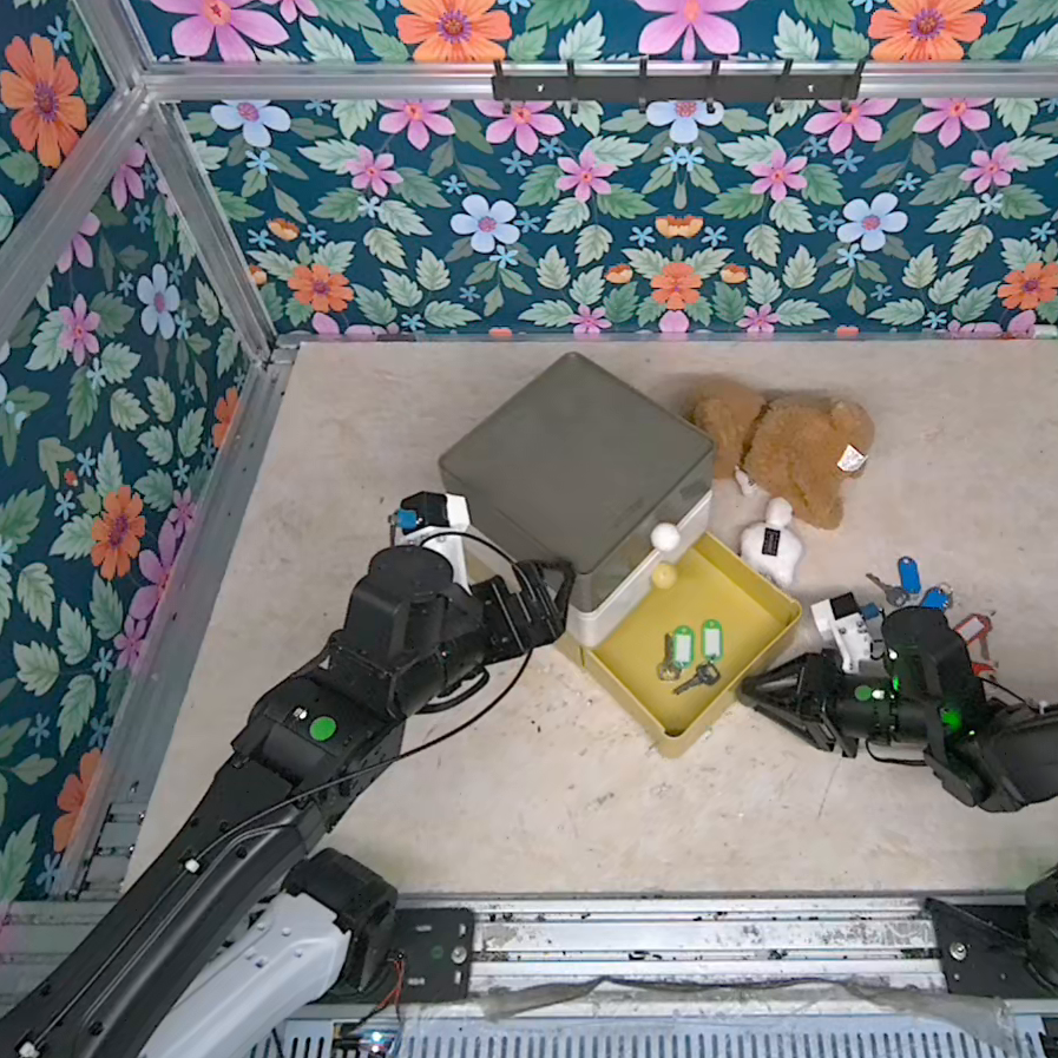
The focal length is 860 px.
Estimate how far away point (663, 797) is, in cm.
84.2
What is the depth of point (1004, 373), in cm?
120.4
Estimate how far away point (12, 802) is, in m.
0.79
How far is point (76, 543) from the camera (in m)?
0.89
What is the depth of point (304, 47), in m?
0.94
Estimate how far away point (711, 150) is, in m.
1.05
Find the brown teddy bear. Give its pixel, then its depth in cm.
(796, 449), 97.0 cm
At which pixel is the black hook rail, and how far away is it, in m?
(573, 89), 0.940 m
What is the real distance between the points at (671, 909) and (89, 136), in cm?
94.5
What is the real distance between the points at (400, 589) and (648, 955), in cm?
44.8
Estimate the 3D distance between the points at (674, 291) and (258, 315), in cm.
59.1
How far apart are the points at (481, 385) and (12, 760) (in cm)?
63.7
